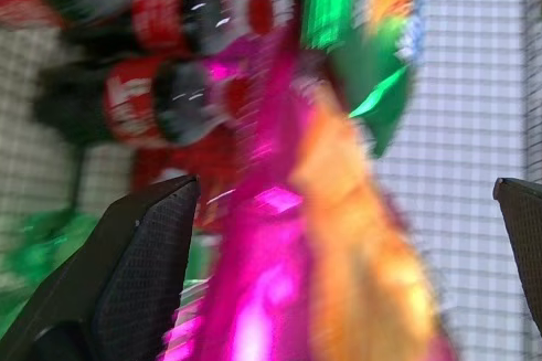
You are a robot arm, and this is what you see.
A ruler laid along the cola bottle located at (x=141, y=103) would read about 12.1 cm.
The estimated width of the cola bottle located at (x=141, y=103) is 5.8 cm.
